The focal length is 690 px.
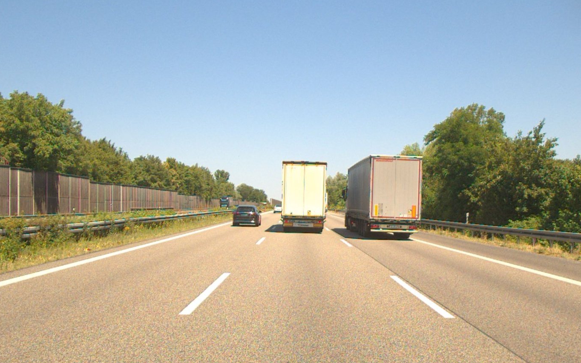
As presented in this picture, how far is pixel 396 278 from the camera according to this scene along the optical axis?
14714 millimetres

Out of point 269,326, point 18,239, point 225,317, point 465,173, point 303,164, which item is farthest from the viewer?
point 465,173

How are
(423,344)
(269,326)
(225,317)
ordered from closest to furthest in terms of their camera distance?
(423,344)
(269,326)
(225,317)

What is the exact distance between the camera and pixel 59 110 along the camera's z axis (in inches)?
3161

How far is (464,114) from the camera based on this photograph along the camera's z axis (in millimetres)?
51696

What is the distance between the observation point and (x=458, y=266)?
1785cm

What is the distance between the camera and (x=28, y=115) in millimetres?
74388

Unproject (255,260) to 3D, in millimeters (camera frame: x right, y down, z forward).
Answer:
(-963, 2089, 18947)

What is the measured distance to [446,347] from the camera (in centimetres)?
758

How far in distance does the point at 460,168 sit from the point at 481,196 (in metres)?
7.03

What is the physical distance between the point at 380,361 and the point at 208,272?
9.43 meters

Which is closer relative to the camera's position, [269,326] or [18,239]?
[269,326]

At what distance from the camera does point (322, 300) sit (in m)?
11.2

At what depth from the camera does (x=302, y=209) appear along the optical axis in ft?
127

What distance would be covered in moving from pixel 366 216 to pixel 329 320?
26.1 m

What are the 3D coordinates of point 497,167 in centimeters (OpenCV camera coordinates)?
(1198, -79, 3940)

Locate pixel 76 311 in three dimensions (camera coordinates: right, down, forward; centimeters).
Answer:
(-307, 177, 992)

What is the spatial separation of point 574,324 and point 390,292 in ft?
12.8

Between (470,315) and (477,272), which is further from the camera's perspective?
(477,272)

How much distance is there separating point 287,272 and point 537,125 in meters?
28.4

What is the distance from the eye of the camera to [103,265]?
17.5 m

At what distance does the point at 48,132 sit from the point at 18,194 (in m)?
9.44

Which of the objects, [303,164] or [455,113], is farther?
[455,113]
